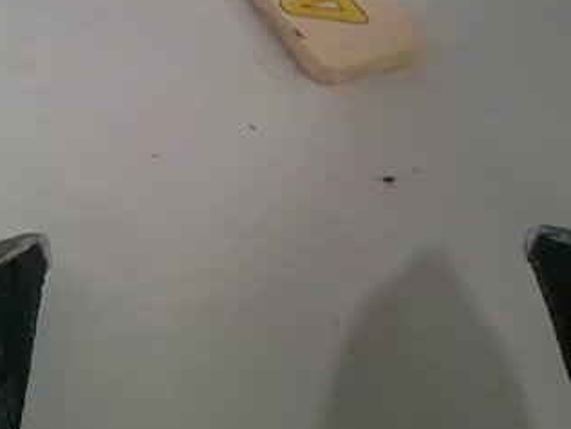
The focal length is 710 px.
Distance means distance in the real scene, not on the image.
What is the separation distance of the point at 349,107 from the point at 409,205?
0.083ft

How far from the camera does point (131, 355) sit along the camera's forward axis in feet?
0.332

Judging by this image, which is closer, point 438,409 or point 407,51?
point 438,409

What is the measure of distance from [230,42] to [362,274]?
6.0cm

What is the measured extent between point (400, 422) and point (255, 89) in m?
0.069

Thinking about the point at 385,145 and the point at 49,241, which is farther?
the point at 385,145

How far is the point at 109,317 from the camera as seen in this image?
104 millimetres

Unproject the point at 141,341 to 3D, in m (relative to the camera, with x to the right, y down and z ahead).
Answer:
(-0.021, 0.018, 0.103)

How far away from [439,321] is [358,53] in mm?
60

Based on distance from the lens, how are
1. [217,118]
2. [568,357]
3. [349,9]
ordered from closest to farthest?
[568,357] → [217,118] → [349,9]

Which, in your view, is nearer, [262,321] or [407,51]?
[262,321]

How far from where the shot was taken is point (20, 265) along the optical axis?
3.45 inches

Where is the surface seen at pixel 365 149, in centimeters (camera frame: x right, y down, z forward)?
(1.5, -1.2, 13.6)

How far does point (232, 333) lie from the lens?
10.7 cm

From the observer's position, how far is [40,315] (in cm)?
10.2

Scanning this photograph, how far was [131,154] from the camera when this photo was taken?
0.407 ft

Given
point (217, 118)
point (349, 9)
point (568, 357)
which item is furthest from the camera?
point (349, 9)

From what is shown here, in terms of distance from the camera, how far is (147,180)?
121 mm

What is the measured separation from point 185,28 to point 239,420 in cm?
8.5

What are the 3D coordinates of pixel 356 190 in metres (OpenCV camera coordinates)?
(0.013, -0.004, 0.129)

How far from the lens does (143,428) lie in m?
0.096

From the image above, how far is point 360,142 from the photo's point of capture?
5.40 inches
